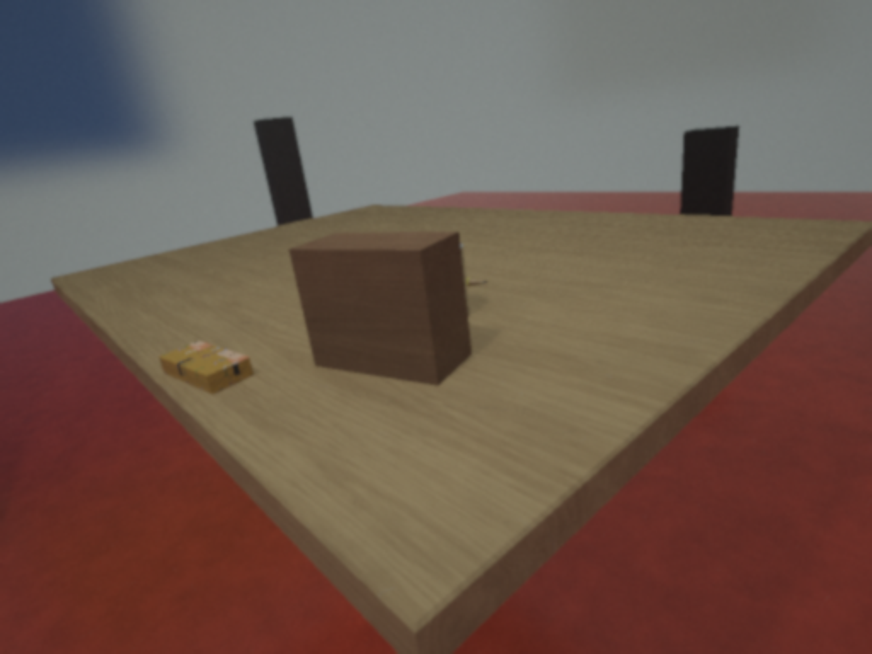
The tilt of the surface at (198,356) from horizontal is 0 deg.
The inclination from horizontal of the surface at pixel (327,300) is 90 deg.
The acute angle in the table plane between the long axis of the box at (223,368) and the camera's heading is 48 deg.
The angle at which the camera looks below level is 21 deg.
